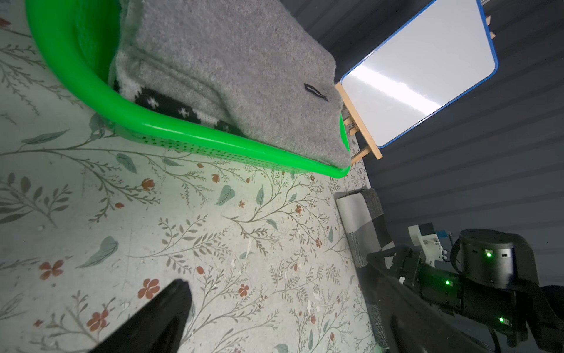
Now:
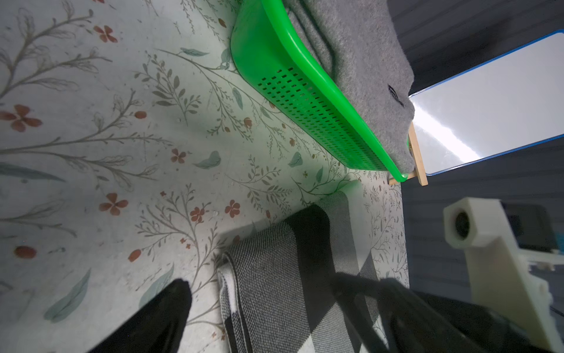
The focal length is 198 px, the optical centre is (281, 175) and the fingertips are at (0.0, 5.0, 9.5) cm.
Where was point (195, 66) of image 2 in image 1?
[51, 153]
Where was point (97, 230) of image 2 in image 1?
out of view
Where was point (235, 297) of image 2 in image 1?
out of view
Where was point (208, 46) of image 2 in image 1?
[66, 121]
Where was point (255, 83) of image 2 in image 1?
[142, 141]
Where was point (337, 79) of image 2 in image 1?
[229, 111]
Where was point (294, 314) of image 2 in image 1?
out of view
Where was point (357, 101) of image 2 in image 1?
[262, 124]
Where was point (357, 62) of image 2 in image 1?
[245, 86]
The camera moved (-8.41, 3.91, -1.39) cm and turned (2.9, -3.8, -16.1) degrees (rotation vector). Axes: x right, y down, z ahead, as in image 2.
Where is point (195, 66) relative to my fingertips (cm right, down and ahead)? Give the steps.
Same point in image 1: (51, 153)
Lens distortion: small
With the camera's turn undone = (51, 153) rotated by (-2.9, 3.8, 16.1) degrees = (94, 108)
Disparity in x = 94 - 195 = -101 px
Pixels from centre = 94 - 281 = -187 px
Depth = (focal length · move right - pixels from centre · move ahead) / disparity = (198 · (-8.41) - (-187) · (-1.39)) / (-101) = (-1665.18 - 259.93) / (-101) = -1925.11 / (-101) = 19.1 cm
Right of the camera ≈ -8.3 cm
Down from the camera ≈ -9.9 cm
Offset = (right, down, depth) - fingertips = (-8.3, -9.9, 19.1) - (0.0, 5.0, 9.5) = (-8.3, -14.9, 9.6) cm
Between the fingers? no
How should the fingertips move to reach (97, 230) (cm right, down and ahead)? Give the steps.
Same point in image 1: out of view, so can't triangulate
Estimated depth ≈ 12.7 cm
Right of the camera ≈ -11.8 cm
Down from the camera ≈ 3.3 cm
Offset = (right, down, depth) - fingertips = (-11.8, 3.3, 12.7) - (0.0, 5.0, 9.5) = (-11.8, -1.7, 3.2) cm
Between the fingers? no
